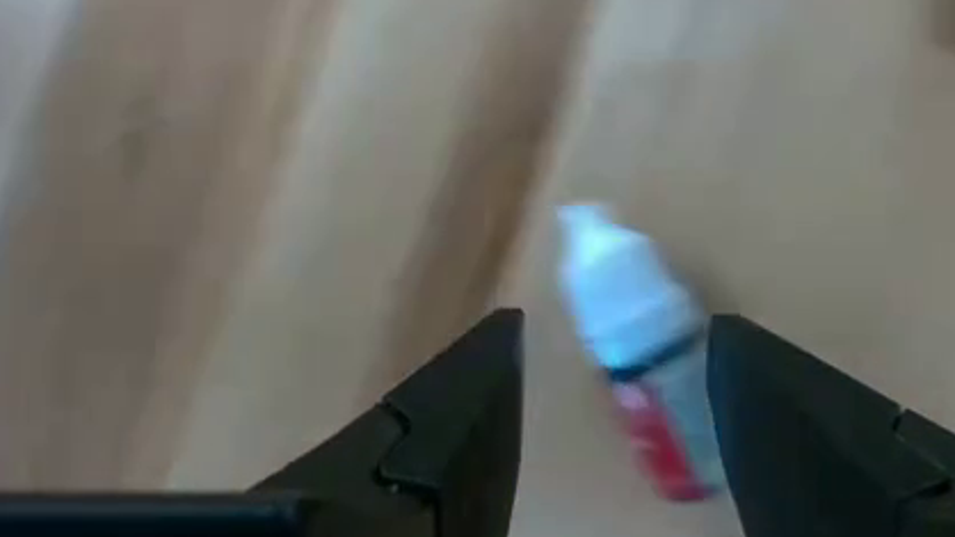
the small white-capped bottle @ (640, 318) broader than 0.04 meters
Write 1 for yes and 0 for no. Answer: 0
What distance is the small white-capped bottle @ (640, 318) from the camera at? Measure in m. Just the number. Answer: 0.118
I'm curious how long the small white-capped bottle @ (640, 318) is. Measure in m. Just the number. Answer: 0.051
